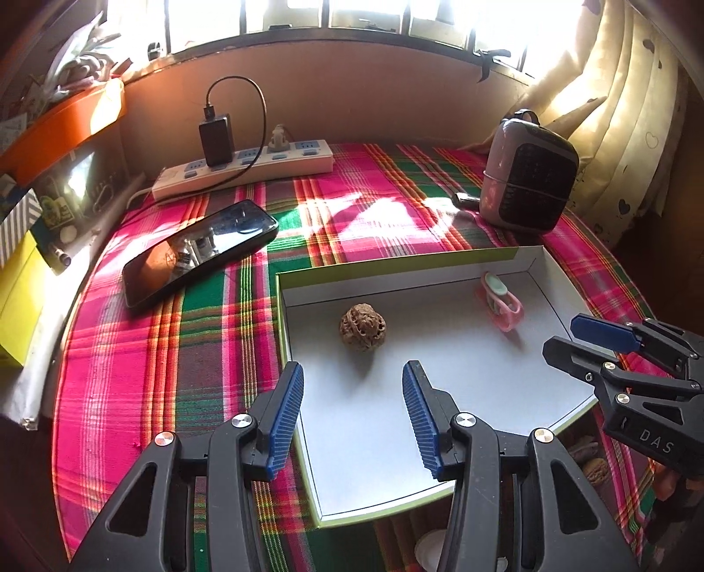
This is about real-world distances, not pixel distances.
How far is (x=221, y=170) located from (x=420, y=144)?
0.368 metres

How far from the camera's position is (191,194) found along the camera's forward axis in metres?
0.295

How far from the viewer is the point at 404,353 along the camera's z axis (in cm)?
17.6

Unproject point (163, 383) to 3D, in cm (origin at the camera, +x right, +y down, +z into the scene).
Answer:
(-13.2, 5.9, 15.0)

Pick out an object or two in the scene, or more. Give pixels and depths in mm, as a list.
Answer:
- black phone (200, 251): 214 mm
- charger (247, 170): 296 mm
- mint cap (500, 299): 186 mm
- brown walnut (362, 328): 158 mm

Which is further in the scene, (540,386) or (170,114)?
(170,114)

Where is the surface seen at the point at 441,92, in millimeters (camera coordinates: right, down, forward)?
(169, -391, 381)

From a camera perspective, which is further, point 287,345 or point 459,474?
point 287,345

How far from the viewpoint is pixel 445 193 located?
1.069 feet

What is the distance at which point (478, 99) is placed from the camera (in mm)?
389

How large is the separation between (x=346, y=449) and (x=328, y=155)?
0.328m

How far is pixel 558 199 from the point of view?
23.1 centimetres

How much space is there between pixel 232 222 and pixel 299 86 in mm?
307

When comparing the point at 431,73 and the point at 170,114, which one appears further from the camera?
the point at 431,73

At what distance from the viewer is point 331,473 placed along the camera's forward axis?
12.6 cm

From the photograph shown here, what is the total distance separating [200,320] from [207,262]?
55 millimetres

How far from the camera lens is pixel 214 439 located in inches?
2.60

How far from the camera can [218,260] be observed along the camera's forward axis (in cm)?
21.5
